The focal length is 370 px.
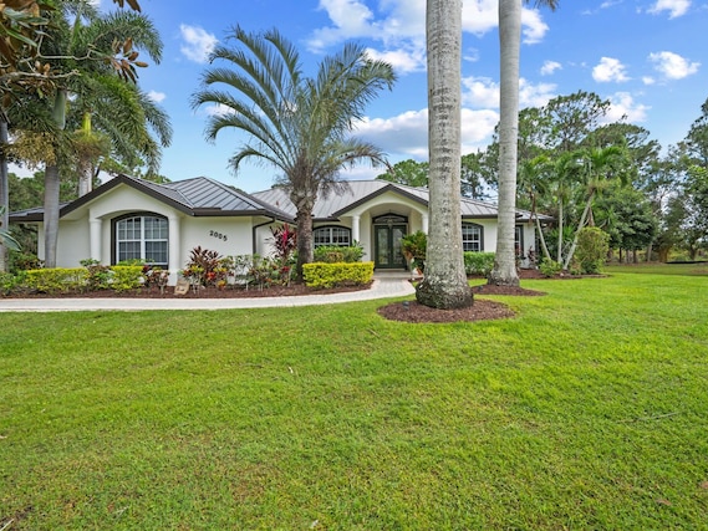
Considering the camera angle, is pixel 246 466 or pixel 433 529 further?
pixel 246 466

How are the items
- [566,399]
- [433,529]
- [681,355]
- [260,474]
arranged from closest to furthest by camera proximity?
[433,529] → [260,474] → [566,399] → [681,355]

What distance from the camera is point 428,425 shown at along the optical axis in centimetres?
353

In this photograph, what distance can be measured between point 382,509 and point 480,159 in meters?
39.8

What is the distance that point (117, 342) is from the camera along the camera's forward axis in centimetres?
649

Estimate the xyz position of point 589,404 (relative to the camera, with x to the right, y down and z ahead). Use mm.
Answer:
(2388, 1414, 3786)

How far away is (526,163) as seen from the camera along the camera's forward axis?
16089 mm

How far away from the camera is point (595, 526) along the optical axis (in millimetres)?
2388

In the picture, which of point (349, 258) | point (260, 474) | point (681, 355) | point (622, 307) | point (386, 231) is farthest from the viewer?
point (386, 231)

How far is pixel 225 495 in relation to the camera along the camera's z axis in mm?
2679

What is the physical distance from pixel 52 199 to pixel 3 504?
14515 mm

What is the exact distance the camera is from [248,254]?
14360mm

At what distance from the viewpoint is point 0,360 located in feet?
19.0

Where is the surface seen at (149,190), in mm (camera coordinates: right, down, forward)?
(-7425, -2721, 13533)

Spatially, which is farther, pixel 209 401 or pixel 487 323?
pixel 487 323

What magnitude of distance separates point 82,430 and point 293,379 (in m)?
2.13

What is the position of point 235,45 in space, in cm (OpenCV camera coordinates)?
(-353, -658, 1112)

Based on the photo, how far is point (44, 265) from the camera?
14004mm

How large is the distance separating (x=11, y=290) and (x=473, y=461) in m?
15.0

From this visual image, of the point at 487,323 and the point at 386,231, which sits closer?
the point at 487,323

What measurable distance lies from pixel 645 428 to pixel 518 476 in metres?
1.52

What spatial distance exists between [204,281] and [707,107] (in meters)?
39.9

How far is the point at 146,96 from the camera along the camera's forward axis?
1534 cm
